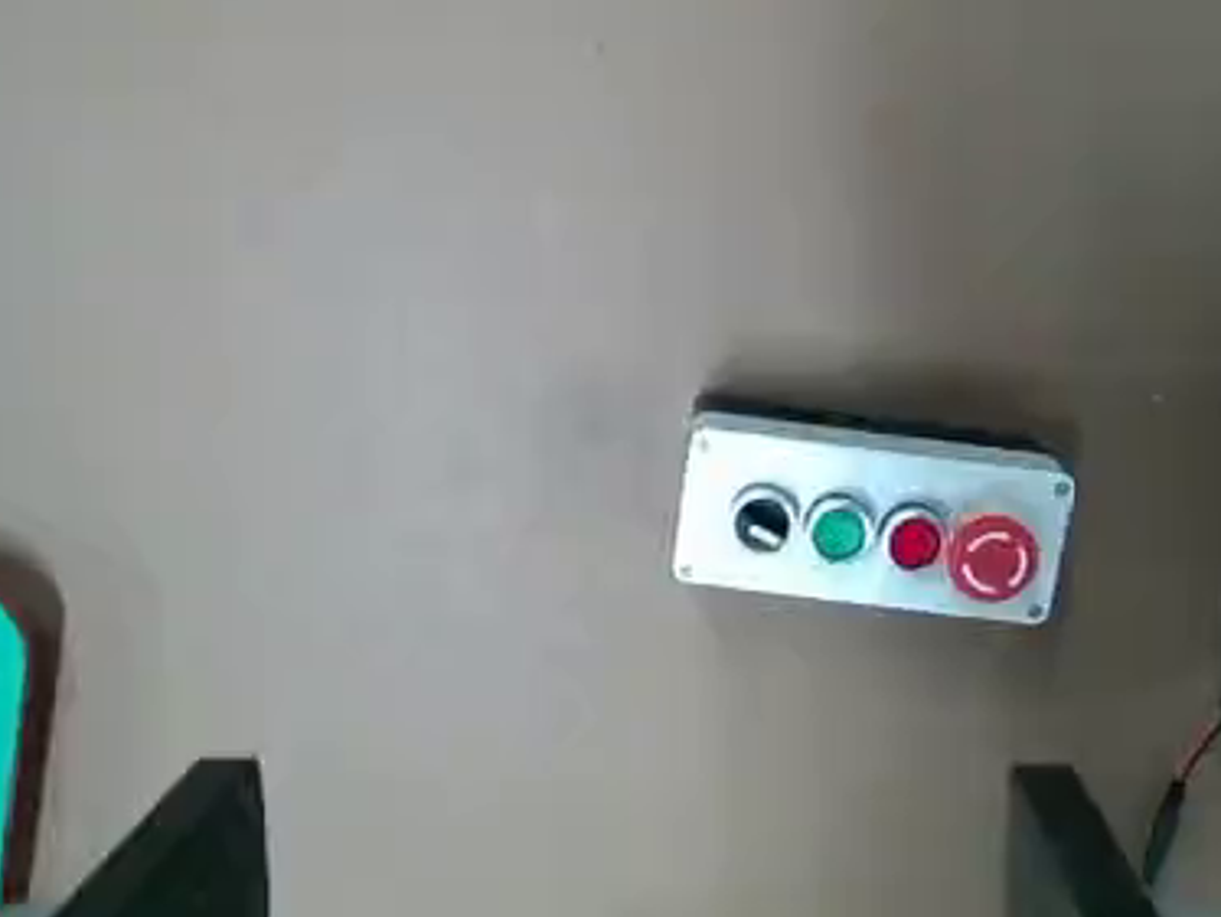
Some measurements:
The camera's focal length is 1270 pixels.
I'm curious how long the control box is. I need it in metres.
0.169 meters
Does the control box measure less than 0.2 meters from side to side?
yes
